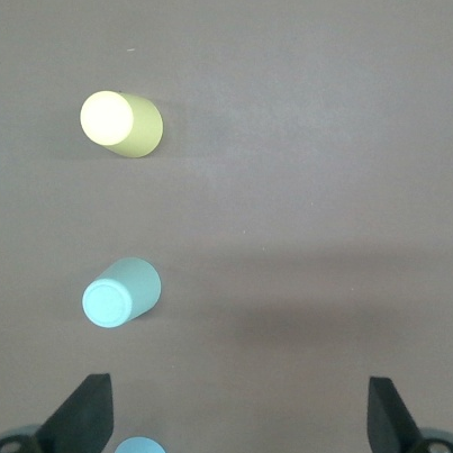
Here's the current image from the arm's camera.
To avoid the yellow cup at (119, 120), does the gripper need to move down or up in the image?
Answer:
down
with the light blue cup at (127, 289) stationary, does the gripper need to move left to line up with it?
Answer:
Yes
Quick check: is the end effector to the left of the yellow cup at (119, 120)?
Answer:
No
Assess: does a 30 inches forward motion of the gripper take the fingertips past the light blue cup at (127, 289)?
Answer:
Yes
